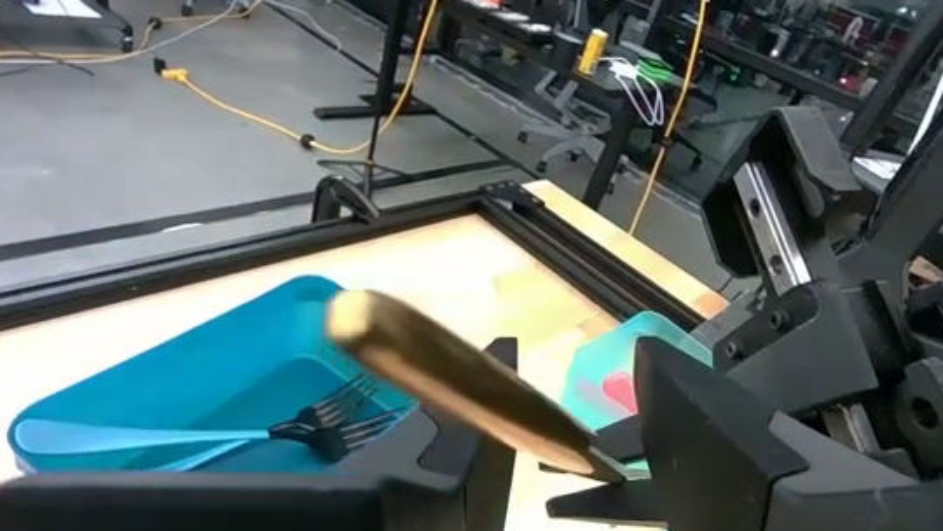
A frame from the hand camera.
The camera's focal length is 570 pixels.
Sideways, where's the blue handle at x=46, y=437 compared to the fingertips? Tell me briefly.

0.218 meters to the left, more or less.

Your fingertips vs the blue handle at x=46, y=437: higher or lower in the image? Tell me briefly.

In the image, the fingertips appear higher than the blue handle at x=46, y=437.

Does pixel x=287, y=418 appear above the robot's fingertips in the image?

No.

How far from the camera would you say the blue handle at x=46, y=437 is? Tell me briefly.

It's about 0.244 meters away.

